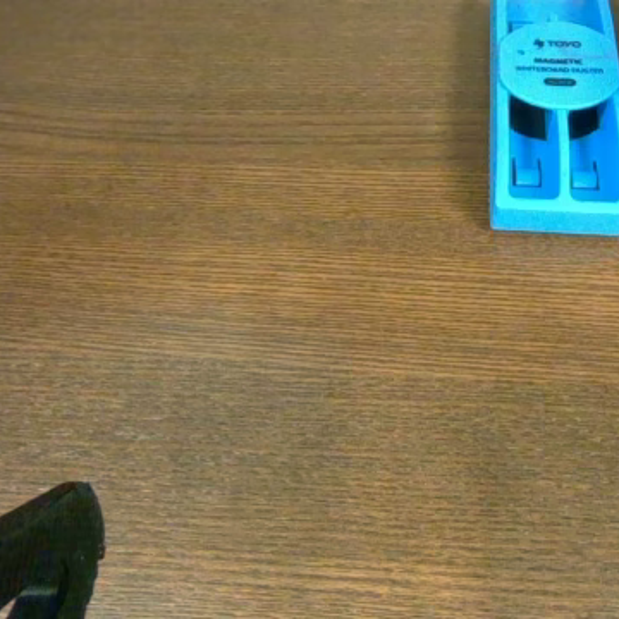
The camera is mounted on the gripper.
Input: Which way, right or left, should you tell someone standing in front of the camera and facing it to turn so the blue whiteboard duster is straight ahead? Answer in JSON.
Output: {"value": "left"}
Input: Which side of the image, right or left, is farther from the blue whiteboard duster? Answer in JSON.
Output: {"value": "left"}
